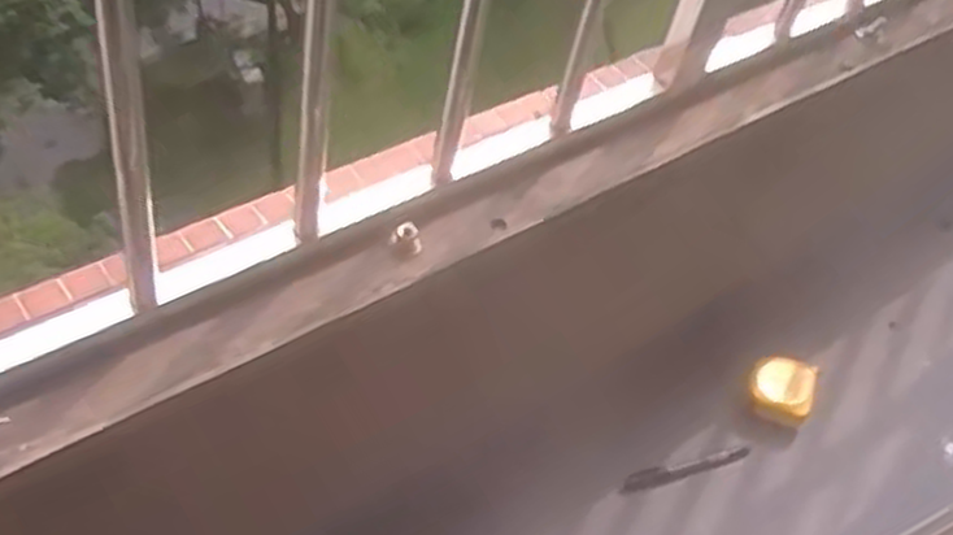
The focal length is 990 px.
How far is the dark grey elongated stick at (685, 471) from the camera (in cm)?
92.1
